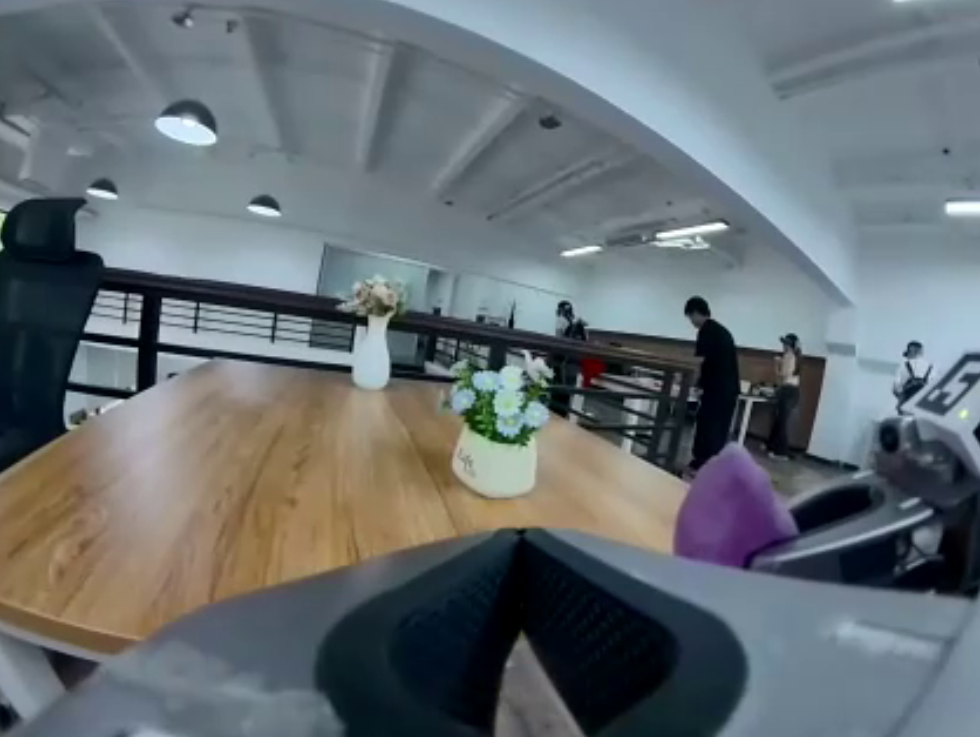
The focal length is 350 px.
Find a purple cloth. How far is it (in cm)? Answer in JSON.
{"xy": [730, 517], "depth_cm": 15.9}
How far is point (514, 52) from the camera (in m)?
1.222
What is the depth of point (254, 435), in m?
0.481
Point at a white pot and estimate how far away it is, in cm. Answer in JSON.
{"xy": [502, 472], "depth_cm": 46.0}
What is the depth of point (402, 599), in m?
0.065
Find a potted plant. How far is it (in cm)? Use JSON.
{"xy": [502, 404], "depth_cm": 45.3}
